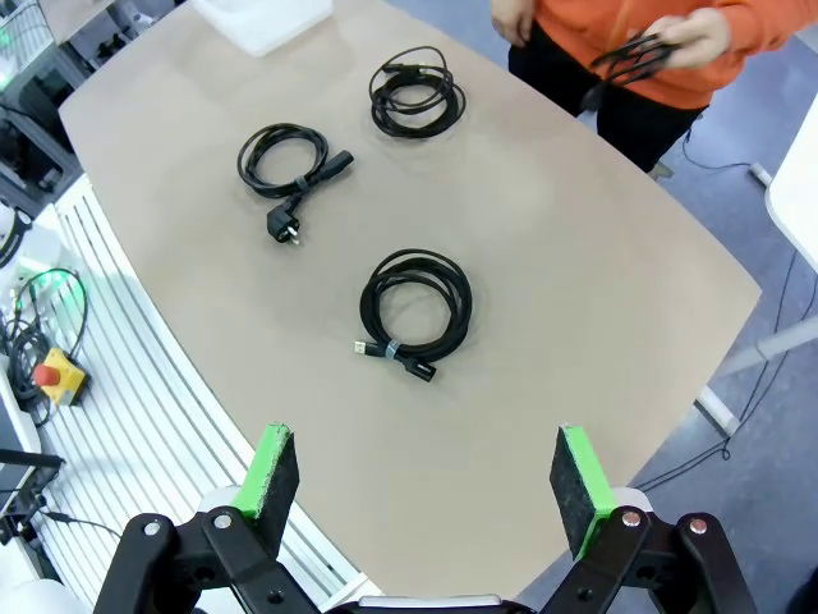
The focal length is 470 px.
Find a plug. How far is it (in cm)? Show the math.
Location: (283, 224)
Edge pixels: (267, 222), (299, 222)
Apparent size = 299 - 267 = 32 px
Actual size ≈ 4.0 cm
Depth = focal length · actual size / apparent size = 470 · 4.0 / 32 = 58.8 cm
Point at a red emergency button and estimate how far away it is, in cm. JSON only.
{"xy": [46, 376], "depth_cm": 61.1}
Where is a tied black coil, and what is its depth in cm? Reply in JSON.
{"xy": [401, 76], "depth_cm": 62.6}
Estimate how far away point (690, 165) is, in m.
1.519
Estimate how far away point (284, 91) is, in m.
0.655
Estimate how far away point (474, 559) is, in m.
0.448
